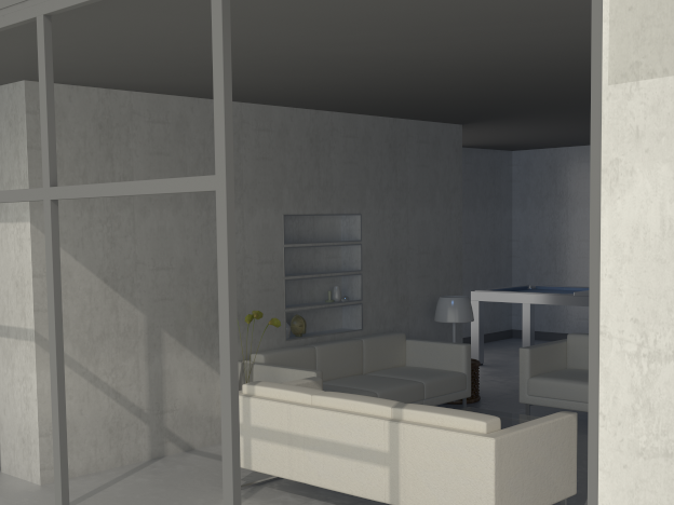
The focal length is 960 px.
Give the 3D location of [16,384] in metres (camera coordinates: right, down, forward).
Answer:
(-2.04, 0.84, 5.96)

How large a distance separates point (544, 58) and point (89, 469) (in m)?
3.77

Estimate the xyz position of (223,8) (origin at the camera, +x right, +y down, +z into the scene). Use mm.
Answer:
(-355, -758, 2998)

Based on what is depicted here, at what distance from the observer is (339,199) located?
7914 mm

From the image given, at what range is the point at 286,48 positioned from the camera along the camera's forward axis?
494 centimetres

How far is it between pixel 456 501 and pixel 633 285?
2732 millimetres

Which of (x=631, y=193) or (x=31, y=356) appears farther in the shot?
(x=31, y=356)

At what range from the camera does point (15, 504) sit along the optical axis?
5.41m

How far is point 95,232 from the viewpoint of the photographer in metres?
6.13

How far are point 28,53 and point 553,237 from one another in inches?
352

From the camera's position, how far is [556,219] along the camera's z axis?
1259 centimetres

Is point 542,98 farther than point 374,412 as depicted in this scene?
Yes

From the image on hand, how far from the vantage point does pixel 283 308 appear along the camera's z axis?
24.4ft

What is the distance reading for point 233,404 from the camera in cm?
305

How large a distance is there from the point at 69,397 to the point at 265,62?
2.45 metres

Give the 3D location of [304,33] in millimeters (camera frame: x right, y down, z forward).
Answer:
(-158, -1031, 4586)

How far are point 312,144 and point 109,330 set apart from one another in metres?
2.39

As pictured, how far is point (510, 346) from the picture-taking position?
12.1 metres

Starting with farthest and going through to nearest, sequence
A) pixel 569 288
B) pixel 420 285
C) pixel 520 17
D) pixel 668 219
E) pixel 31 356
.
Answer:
pixel 569 288
pixel 420 285
pixel 31 356
pixel 520 17
pixel 668 219

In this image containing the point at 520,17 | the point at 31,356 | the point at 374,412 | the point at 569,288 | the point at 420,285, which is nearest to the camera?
the point at 520,17

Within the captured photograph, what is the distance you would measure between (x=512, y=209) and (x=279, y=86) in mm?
7226

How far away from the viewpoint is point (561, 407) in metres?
7.37
